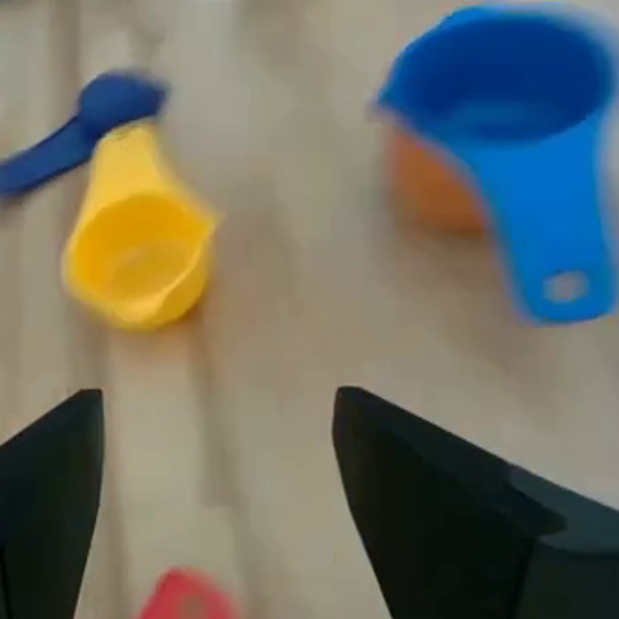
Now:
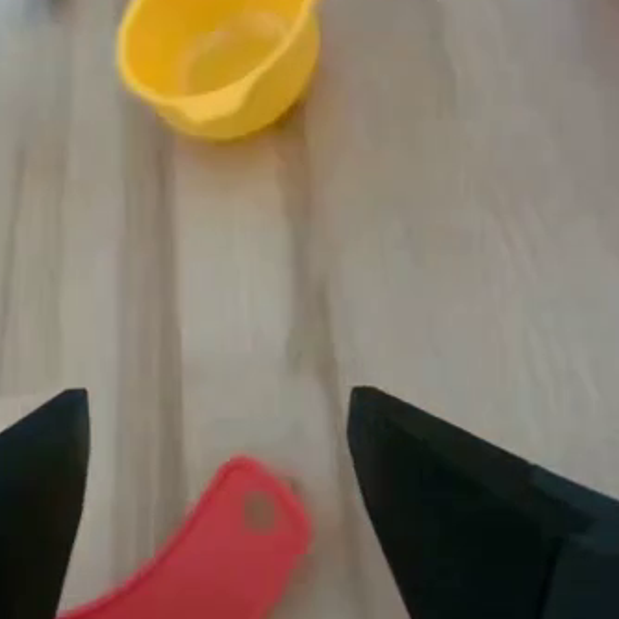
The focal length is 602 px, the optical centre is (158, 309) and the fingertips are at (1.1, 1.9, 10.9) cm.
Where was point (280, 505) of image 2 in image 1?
[207, 604]
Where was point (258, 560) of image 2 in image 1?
out of view
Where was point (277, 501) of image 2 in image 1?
[204, 601]
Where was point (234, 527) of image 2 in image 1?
out of view
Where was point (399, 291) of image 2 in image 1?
[281, 443]
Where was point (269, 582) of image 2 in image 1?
out of view
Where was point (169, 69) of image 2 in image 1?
[103, 276]
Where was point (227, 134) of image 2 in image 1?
[149, 326]
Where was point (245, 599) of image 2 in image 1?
out of view
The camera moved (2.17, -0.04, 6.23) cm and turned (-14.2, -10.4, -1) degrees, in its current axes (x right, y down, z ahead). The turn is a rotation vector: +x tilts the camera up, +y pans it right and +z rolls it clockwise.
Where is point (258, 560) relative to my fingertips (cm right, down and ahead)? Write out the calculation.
In image 1: out of view, so can't triangulate
Estimated depth ≈ 14.7 cm
Right of the camera = (x − centre x) × depth ÷ focal length = (258 − 158) × 14.7 ÷ 602 = 2.4 cm
Down from the camera = (y − centre y) × depth ÷ focal length = (560 − 309) × 14.7 ÷ 602 = 6.1 cm
From the fingertips = (right, down, depth) − fingertips = (2.4, 6.1, 14.7) − (1.1, 1.9, 10.9) = (1.3, 4.2, 3.8) cm
Between the fingers? no
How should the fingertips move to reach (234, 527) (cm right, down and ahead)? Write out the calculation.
In image 1: out of view, so can't triangulate
Estimated depth ≈ 15.3 cm
Right of the camera = (x − centre x) × depth ÷ focal length = (234 − 158) × 15.3 ÷ 602 = 1.9 cm
Down from the camera = (y − centre y) × depth ÷ focal length = (527 − 309) × 15.3 ÷ 602 = 5.5 cm
From the fingertips = (right, down, depth) − fingertips = (1.9, 5.5, 15.3) − (1.1, 1.9, 10.9) = (0.8, 3.6, 4.4) cm
Between the fingers? no
